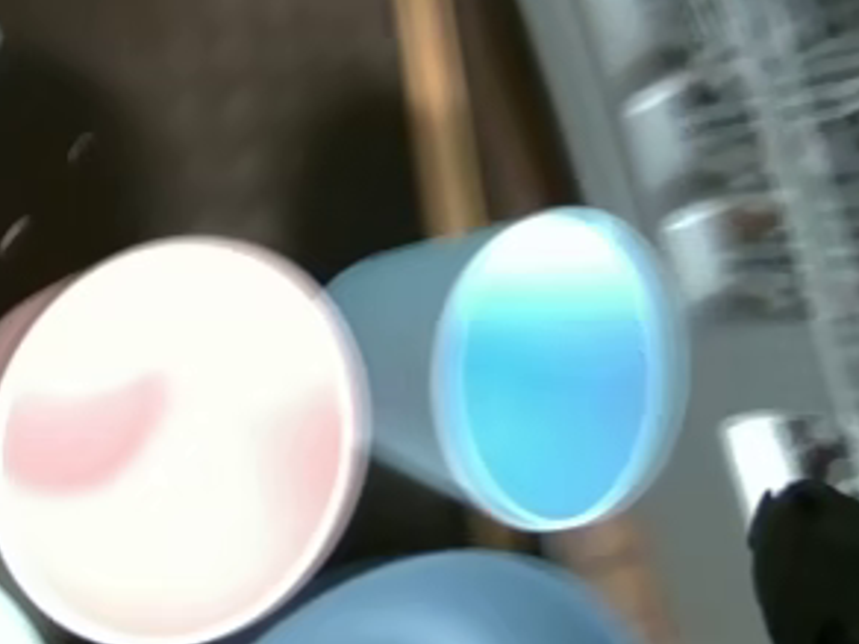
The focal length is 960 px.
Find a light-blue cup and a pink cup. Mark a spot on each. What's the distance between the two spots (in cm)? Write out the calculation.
Light-blue cup: pixel (516, 322), depth ≈ 27.3 cm
Pink cup: pixel (175, 439), depth ≈ 22.5 cm
Offset across the image ≈ 9.3 cm
Depth offset = 27.3 - 22.5 = 4.8 cm
Distance = sqrt(offset across the image^2 + depth offset^2) = sqrt(9.3^2 + 4.8^2) = 10.5 cm
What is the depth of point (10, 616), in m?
0.205
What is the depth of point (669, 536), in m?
0.345
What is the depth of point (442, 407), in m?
0.218
